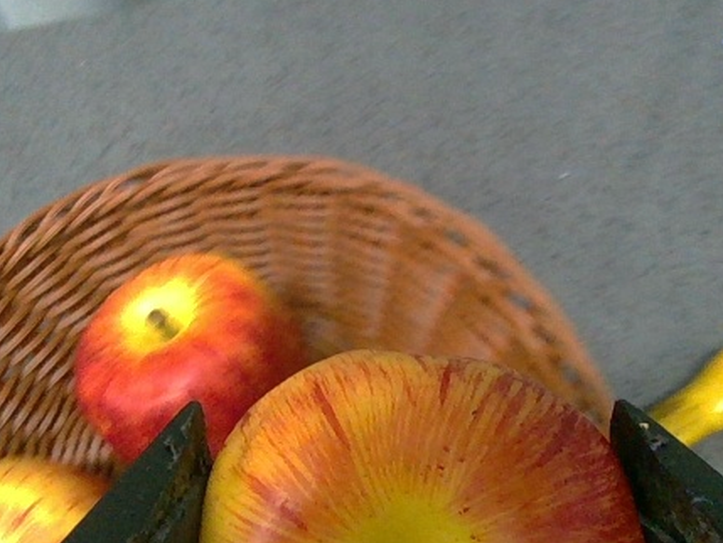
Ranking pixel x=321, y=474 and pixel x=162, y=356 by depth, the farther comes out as pixel x=162, y=356.
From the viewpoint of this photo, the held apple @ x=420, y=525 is 0.082 m away.
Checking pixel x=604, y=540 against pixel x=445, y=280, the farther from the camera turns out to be pixel x=445, y=280.
